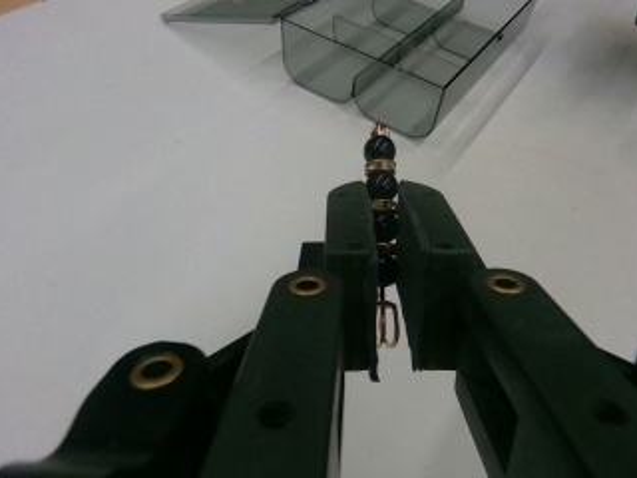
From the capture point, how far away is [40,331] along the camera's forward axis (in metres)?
0.20

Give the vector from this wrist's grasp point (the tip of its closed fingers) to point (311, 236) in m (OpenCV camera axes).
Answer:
(-0.017, 0.003, 0.130)

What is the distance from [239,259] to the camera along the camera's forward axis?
0.23 metres

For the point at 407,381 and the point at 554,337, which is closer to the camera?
the point at 554,337

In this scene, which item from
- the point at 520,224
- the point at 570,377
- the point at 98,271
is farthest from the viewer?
the point at 520,224

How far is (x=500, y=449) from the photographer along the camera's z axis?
6.8 cm

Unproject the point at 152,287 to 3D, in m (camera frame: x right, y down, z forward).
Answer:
(-0.080, 0.024, 0.217)

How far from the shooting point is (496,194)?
0.26 m

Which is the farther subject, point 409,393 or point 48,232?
point 48,232

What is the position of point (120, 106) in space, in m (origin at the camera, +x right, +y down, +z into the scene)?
(-0.133, -0.089, 0.302)

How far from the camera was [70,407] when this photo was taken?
183 millimetres

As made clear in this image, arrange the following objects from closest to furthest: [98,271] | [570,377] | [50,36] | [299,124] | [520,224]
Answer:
[570,377] < [98,271] < [520,224] < [299,124] < [50,36]

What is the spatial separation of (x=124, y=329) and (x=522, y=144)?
26.6 centimetres

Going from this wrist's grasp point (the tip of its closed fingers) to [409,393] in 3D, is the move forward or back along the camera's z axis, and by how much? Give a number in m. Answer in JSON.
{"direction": "forward", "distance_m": 0.079}

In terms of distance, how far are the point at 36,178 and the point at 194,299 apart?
5.07 inches

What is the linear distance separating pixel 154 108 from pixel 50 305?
15.0cm

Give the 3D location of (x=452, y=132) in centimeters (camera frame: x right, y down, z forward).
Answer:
(9.3, -7.4, 29.3)

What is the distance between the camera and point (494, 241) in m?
0.24

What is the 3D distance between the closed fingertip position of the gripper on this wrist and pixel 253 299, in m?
0.12

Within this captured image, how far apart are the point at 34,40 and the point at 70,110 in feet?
0.32

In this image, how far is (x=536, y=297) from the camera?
0.230 ft

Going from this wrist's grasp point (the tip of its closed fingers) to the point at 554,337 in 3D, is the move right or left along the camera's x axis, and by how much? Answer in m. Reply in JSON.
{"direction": "right", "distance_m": 0.021}

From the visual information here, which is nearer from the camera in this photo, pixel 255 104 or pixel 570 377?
pixel 570 377

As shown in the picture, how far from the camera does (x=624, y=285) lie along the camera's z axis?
0.22 meters

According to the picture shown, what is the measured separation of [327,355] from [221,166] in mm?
225

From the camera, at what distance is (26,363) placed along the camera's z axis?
0.636 ft

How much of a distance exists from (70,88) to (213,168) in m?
0.13
